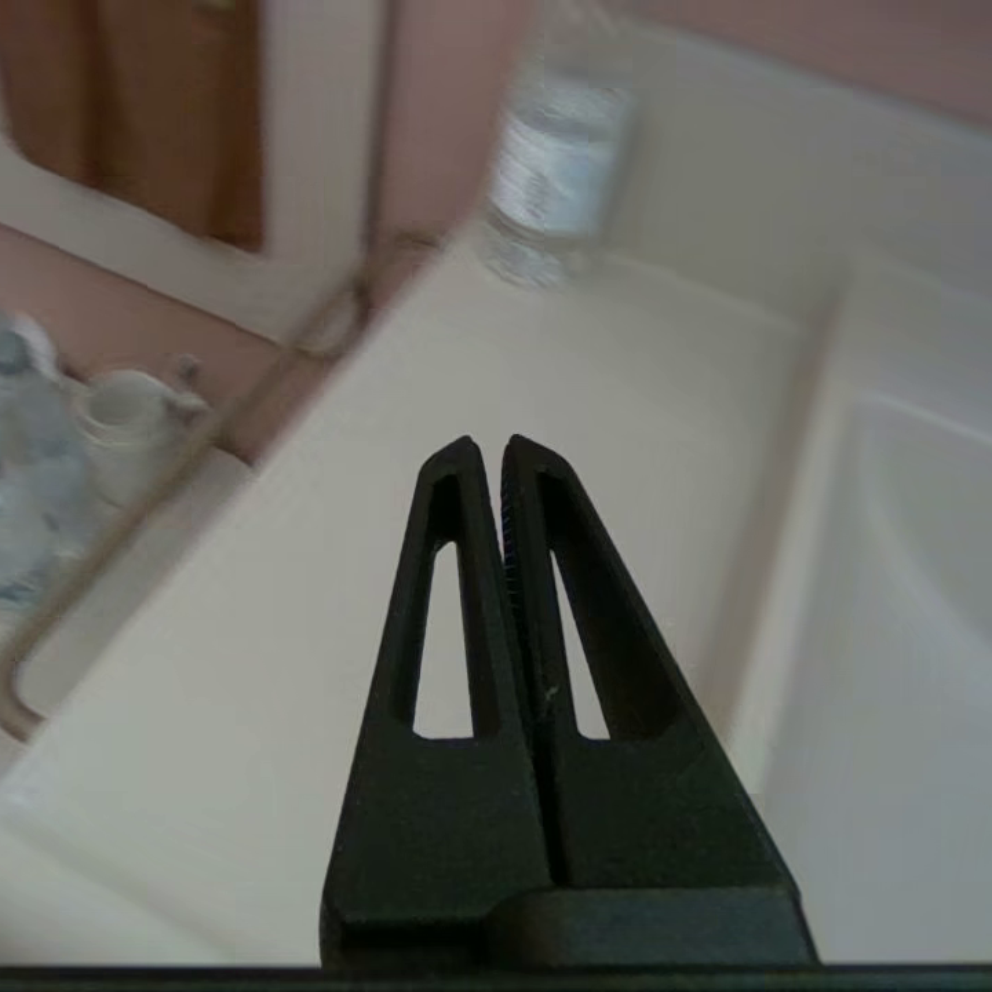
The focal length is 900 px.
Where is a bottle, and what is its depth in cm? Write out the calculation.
Position in the image: (568, 112)
Opposite edges: (502, 130), (625, 157)
Size in pixels = sqrt((625 - 502)^2 + (157 - 130)^2) = 126 px
Physical size: about 7.6 cm
Distance from the camera = focal length * physical size / size in pixels = 900 * 7.6 / 126 = 54.3 cm
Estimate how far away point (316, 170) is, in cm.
69.6
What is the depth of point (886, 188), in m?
0.495
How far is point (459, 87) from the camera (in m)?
0.598
